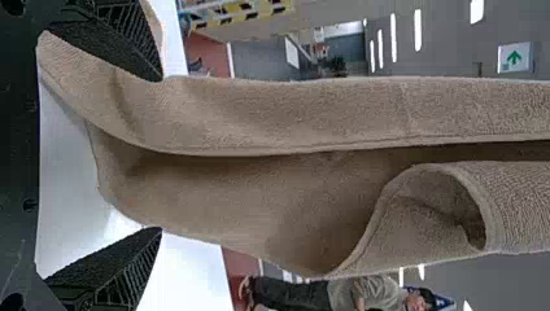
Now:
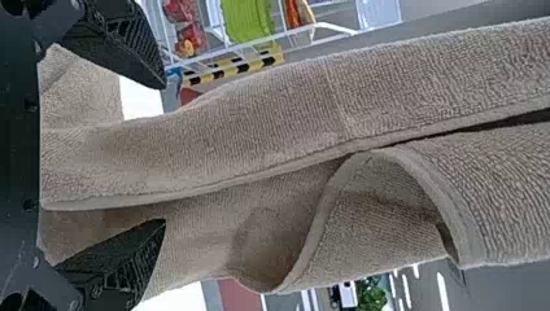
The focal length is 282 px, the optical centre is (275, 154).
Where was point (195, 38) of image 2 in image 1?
out of view
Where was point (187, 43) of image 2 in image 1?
out of view
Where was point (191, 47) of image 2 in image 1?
out of view
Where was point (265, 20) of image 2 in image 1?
out of view
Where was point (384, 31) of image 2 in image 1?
out of view
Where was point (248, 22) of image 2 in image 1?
out of view
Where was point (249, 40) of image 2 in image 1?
out of view
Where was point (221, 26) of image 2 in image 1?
out of view
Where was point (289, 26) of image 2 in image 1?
out of view
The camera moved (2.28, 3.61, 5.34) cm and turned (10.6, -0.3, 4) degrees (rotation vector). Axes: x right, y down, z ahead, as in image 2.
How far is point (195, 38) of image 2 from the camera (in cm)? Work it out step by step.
Match in image 1: out of view, so can't triangulate
Depth: about 137.3 cm
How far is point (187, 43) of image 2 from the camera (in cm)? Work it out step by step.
Match in image 1: out of view, so can't triangulate
Depth: about 134.6 cm
